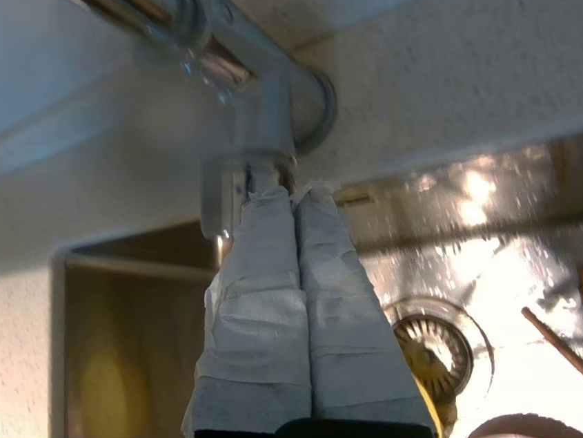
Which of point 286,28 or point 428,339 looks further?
point 428,339

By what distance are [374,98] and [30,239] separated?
13.17 inches

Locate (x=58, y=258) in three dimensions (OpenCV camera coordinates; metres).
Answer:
(-0.208, 0.035, 0.377)

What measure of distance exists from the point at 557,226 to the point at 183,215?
0.300 metres

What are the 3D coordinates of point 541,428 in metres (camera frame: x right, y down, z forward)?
(0.200, 0.169, 0.371)

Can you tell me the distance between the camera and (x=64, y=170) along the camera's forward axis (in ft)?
1.251

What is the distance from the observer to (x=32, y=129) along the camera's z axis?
0.348 meters

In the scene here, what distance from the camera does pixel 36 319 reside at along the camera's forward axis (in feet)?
1.231

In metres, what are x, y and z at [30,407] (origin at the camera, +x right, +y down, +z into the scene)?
(-0.231, 0.166, 0.365)

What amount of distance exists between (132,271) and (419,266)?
27.9 centimetres

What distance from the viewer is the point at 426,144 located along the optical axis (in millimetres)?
234

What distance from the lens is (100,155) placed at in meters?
0.357

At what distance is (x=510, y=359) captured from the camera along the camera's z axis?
1.275 feet

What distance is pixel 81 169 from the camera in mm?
369

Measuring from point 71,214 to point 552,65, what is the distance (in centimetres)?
35.2

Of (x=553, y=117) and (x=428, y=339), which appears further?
(x=428, y=339)

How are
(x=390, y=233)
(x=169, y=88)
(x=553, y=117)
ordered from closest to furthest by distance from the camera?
(x=553, y=117), (x=169, y=88), (x=390, y=233)

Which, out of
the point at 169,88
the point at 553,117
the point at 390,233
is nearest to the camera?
the point at 553,117

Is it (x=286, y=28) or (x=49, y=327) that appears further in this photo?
(x=49, y=327)

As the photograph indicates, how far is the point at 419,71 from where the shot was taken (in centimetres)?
24.0

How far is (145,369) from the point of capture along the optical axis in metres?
0.437

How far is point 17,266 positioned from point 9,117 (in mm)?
148

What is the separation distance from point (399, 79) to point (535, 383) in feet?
0.933
